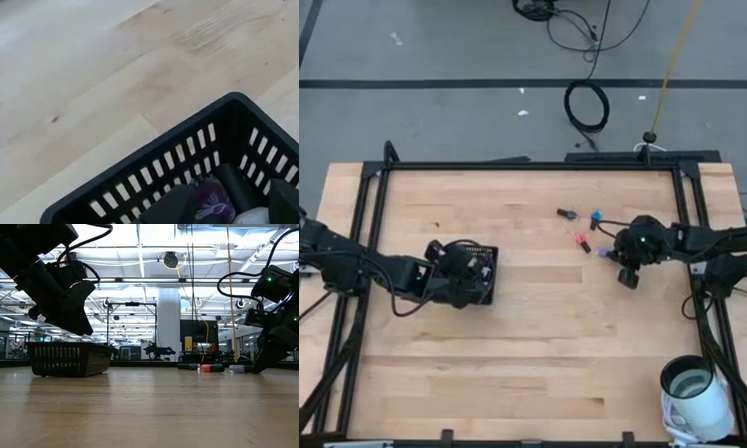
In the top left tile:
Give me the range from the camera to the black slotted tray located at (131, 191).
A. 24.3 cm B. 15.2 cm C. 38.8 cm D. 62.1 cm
B
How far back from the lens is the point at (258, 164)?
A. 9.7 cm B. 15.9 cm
B
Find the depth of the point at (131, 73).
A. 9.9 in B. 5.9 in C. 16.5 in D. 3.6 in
A
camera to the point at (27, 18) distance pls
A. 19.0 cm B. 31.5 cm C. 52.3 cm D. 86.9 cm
B
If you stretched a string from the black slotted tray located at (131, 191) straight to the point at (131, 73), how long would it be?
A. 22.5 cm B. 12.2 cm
B
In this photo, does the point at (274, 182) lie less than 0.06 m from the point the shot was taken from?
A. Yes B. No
B
